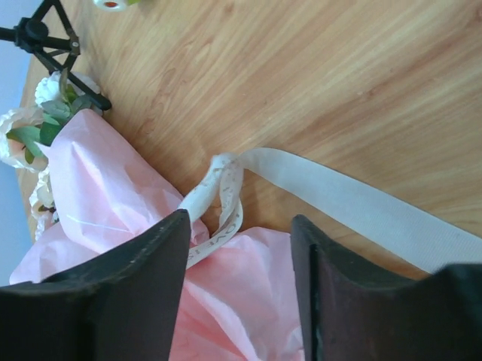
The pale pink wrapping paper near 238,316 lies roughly 6.3 cm from the fingertips.
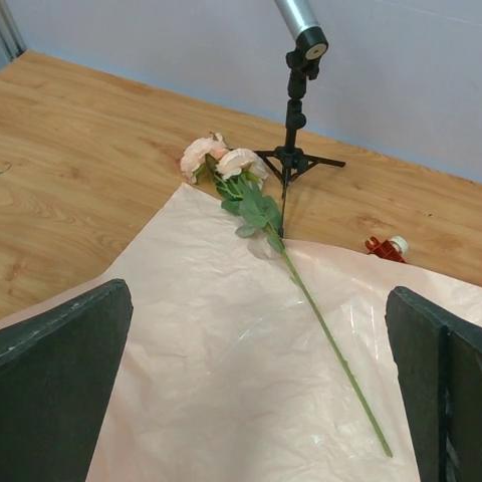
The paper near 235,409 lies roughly 37.1 cm from the fingertips.
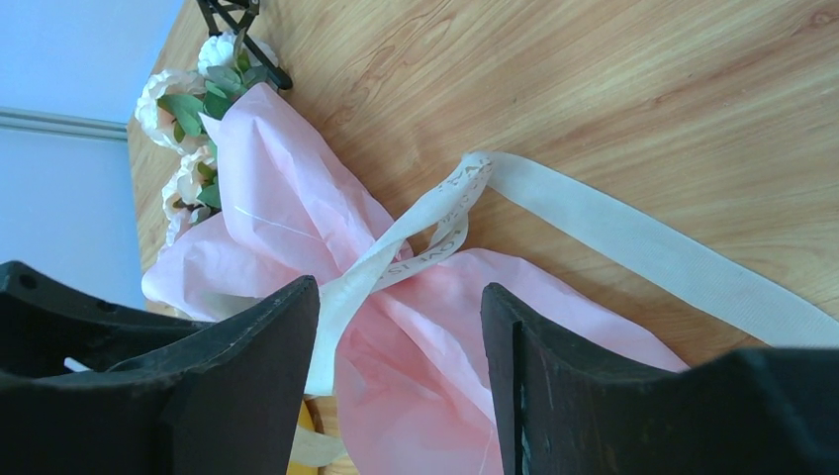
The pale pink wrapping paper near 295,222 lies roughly 15.9 cm from the fingertips.
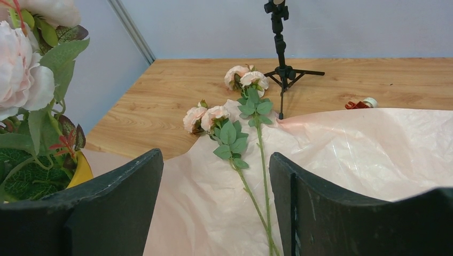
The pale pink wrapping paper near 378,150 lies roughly 36.3 cm from the fingertips.
